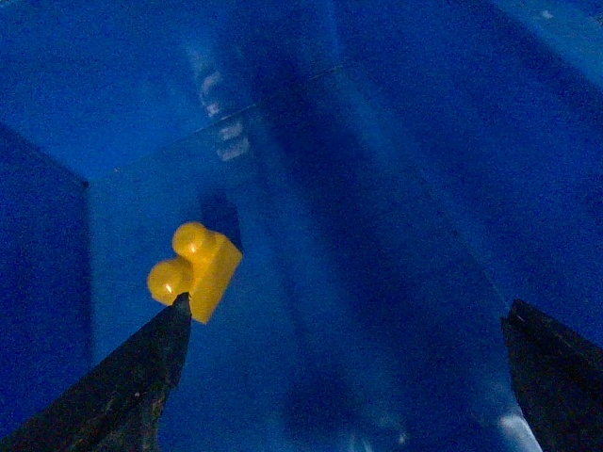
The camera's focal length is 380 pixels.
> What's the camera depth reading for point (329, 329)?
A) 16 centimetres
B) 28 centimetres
B)
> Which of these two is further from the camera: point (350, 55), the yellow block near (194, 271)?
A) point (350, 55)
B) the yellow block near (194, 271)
A)
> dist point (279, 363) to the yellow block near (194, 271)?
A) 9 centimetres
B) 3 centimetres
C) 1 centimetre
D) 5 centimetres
A)
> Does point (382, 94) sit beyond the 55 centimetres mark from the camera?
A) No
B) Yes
A)
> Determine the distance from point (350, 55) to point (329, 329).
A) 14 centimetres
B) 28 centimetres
B)
